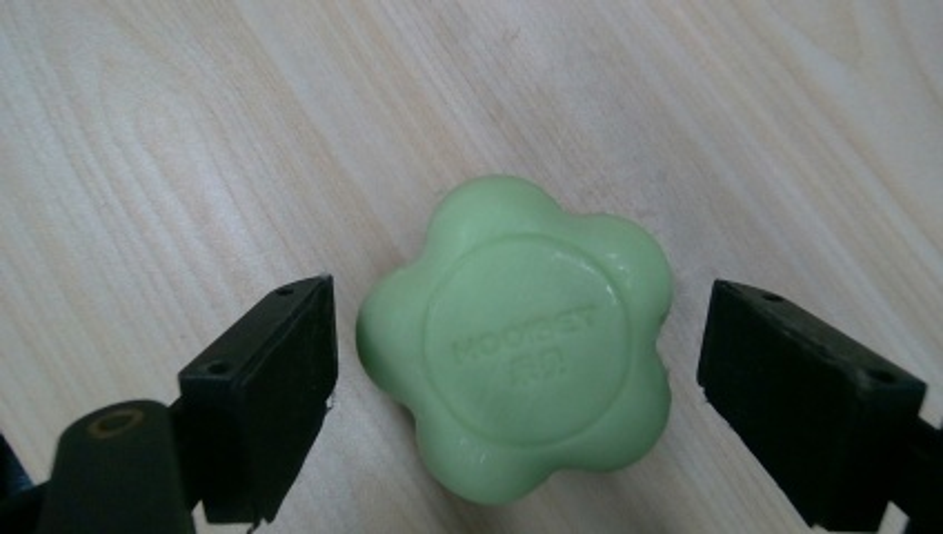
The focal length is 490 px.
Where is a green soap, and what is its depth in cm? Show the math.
Position in the image: (508, 328)
Opposite edges: (510, 500), (516, 179)
Span in pixels = sqrt((516 - 510)^2 + (500 - 179)^2) = 321 px
Actual span ≈ 6.2 cm
Distance from the camera = focal length * actual span / span in pixels = 490 * 6.2 / 321 = 9.5 cm
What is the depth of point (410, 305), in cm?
9.1
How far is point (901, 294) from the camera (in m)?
0.129
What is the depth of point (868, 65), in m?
0.131
